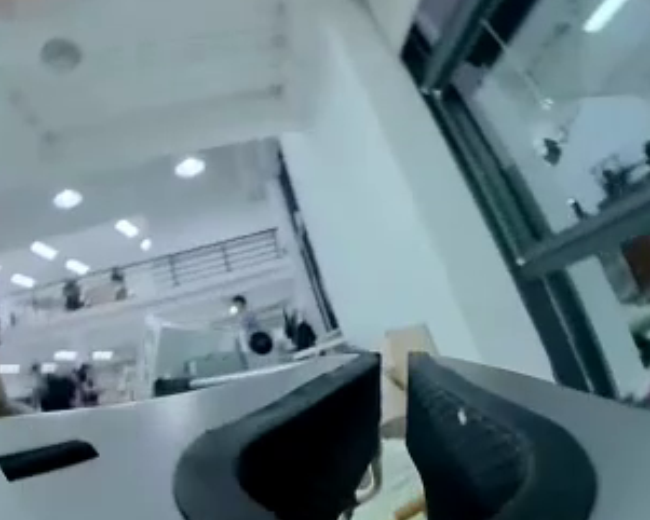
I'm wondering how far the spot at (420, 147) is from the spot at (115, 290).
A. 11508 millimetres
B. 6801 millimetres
B.
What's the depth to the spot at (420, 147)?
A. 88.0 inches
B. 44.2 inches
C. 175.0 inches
B.
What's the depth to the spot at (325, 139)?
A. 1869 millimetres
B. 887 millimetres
A.
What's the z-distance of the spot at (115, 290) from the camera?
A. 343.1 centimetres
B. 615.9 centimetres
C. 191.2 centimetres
B.
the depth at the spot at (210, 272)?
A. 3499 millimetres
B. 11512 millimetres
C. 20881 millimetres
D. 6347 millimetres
D.
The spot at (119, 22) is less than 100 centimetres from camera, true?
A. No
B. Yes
A.
